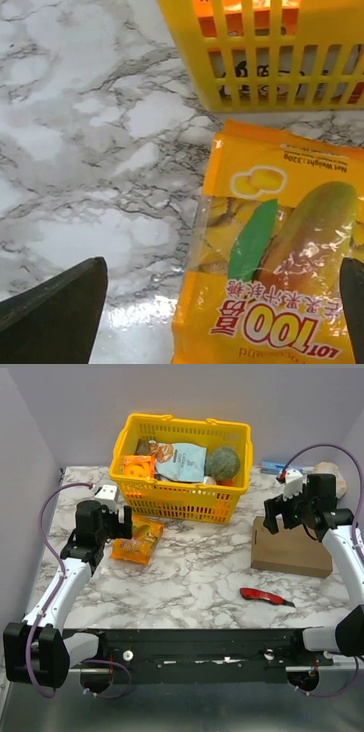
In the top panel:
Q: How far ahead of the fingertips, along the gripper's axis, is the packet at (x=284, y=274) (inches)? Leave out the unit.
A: 2.0
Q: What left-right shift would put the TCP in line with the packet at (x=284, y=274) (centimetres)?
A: right by 3.4
